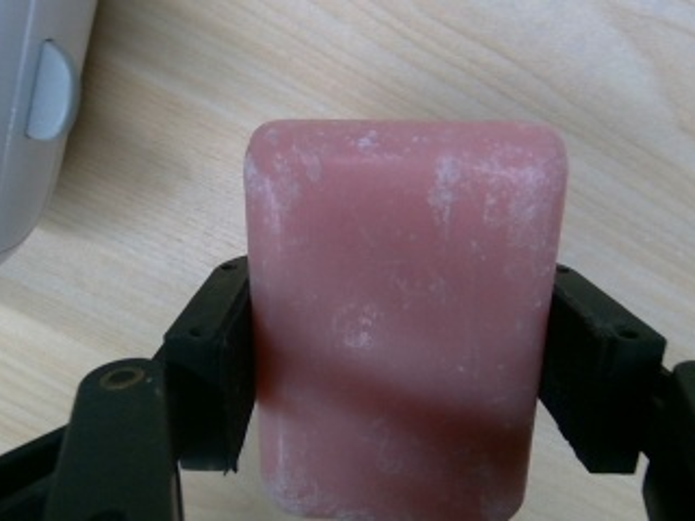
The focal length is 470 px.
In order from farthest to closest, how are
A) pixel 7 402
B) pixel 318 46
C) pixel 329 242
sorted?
pixel 7 402
pixel 318 46
pixel 329 242

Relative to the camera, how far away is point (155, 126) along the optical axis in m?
0.141

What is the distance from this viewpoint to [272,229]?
0.240ft

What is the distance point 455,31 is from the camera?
12.6cm

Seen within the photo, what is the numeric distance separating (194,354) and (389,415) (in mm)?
33

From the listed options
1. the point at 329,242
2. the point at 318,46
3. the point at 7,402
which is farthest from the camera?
the point at 7,402

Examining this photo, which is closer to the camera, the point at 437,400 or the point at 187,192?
the point at 437,400

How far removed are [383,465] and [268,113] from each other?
0.101 meters

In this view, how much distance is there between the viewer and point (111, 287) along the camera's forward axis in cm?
15.8

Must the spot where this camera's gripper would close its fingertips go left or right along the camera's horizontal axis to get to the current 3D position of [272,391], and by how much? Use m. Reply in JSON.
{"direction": "left", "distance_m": 0.022}

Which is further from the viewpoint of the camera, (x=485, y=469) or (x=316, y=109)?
(x=316, y=109)

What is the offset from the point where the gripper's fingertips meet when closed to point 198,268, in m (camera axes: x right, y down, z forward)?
(-0.057, -0.006, 0.041)

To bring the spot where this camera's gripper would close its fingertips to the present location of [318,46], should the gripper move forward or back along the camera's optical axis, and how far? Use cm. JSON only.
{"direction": "forward", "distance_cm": 1.8}

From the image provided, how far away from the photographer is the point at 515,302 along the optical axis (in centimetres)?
7.2

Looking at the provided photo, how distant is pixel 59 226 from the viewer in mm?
153

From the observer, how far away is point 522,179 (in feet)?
0.221

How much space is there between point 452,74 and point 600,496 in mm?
151

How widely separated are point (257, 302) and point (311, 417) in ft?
0.070

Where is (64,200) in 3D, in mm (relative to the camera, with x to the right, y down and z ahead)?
(-91, -19, 150)

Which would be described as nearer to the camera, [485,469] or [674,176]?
[485,469]

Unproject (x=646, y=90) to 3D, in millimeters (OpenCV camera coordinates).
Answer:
(81, -46, 126)

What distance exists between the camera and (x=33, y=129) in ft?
0.317

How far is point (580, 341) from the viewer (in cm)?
7.7

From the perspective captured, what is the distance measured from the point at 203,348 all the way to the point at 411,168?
4.0 cm

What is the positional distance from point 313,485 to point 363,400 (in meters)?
0.019

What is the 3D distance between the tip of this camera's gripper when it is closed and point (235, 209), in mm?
60

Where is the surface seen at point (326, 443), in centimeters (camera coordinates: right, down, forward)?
(-0.4, 3.1, 8.0)
